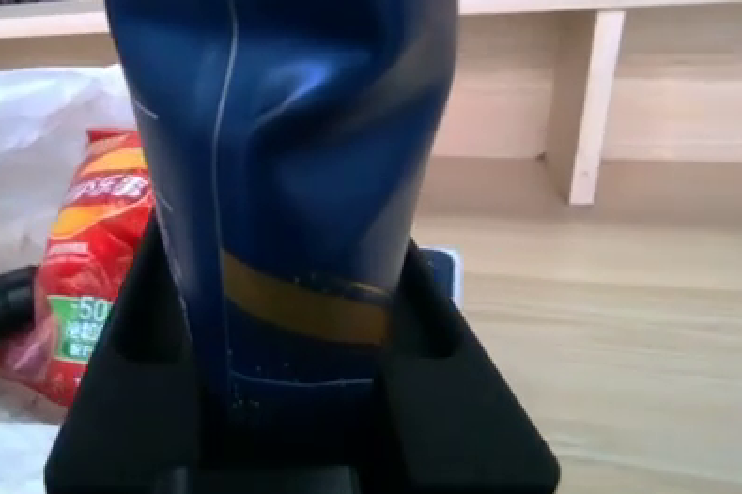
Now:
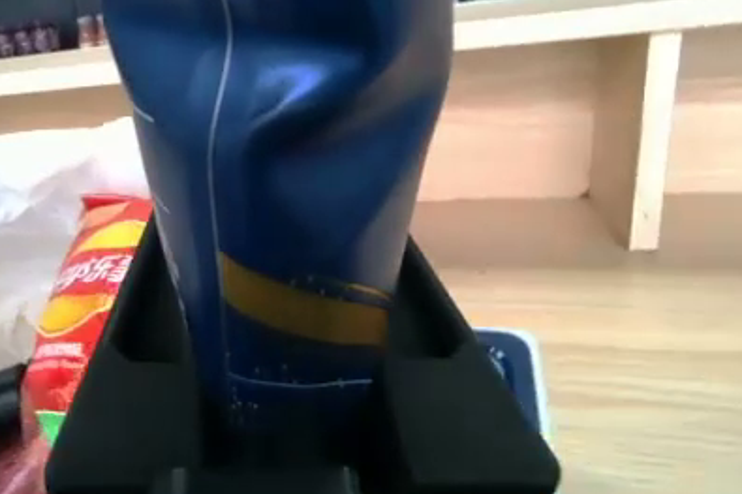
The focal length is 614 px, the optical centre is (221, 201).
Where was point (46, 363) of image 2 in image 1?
[56, 259]
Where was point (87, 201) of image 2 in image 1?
[91, 134]
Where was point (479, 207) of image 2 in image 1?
[445, 163]
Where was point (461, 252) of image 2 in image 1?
[423, 200]
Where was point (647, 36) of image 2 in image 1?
[596, 12]
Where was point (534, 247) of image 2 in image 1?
[488, 198]
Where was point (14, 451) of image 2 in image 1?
[26, 333]
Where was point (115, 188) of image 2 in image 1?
[116, 123]
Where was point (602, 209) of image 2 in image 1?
[552, 169]
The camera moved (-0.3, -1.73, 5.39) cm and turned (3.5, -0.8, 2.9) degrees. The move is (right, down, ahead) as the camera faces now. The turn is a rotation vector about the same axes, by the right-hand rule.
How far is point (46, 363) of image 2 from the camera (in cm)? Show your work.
Match in image 1: (56, 259)
Lens distortion: small
Corrected for the turn = (56, 259) rotated by (-3.5, 0.8, -2.9) degrees = (68, 305)
Disparity in y = 305 − 363 = -58 px
Pixels from centre = 305 − 201 = 104 px
Depth = (focal length × move down − pixels from centre × move ahead) ÷ disparity = (614 × (-1.73) − 104 × 5.39) ÷ (-58) = (-1062.22 − 560.56) ÷ (-58) = -1622.78 ÷ (-58) = 28.0 cm
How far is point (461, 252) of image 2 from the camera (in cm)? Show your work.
Match in image 1: (423, 200)
Lens distortion: small
Corrected for the turn = (423, 200) rotated by (-3.5, 0.8, -2.9) degrees = (433, 227)
Disparity in x = 433 − 461 = -28 px
Pixels from centre = 433 − 221 = 212 px
Depth = (focal length × move right − pixels from centre × move ahead) ÷ disparity = (614 × (-0.3) − 212 × 5.39) ÷ (-28) = (-184.2 − 1142.68) ÷ (-28) = -1326.88 ÷ (-28) = 47.4 cm
